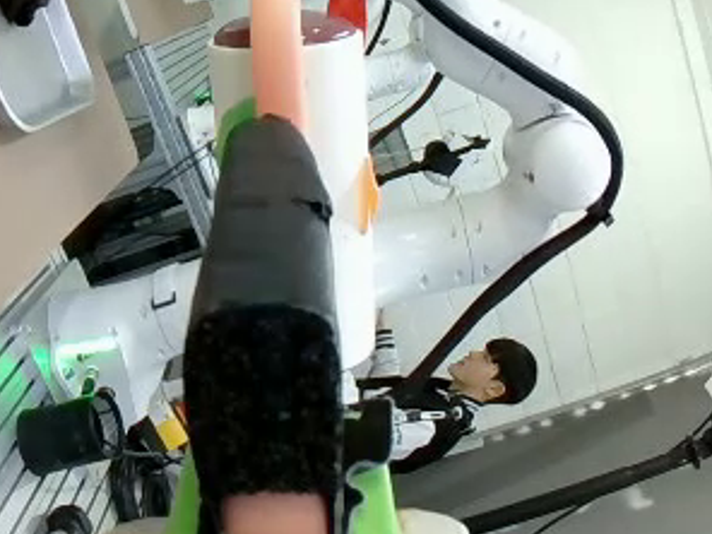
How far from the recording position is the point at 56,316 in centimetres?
106.8

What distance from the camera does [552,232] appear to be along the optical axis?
3.331 ft

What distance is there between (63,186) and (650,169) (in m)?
3.57

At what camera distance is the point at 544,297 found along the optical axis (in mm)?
4249

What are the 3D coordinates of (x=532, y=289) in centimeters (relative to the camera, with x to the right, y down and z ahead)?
(86.8, 11.9, 422.9)

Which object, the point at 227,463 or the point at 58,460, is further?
the point at 58,460

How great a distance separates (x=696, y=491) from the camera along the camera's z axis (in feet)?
11.88

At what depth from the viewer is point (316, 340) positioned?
0.309ft

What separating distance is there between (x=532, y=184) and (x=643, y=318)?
11.925 ft

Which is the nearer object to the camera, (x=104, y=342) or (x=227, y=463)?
(x=227, y=463)

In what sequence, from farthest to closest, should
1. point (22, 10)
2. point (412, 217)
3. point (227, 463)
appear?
point (412, 217), point (22, 10), point (227, 463)

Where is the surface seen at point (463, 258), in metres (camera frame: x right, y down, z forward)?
(0.123, -0.009, 1.000)

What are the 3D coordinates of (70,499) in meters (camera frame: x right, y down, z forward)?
(-0.333, 0.285, 0.986)

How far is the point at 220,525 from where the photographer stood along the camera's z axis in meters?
0.10

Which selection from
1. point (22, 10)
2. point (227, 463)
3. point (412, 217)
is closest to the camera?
point (227, 463)

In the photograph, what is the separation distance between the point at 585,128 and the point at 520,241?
15.0cm

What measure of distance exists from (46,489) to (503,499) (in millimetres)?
3390

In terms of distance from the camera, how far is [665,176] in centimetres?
403.0

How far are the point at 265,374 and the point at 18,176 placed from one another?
774 mm

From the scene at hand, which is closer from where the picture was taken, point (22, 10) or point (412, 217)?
point (22, 10)

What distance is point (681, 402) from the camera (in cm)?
427.9

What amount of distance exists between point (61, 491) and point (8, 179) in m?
0.41

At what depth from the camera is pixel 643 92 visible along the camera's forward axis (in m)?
3.87
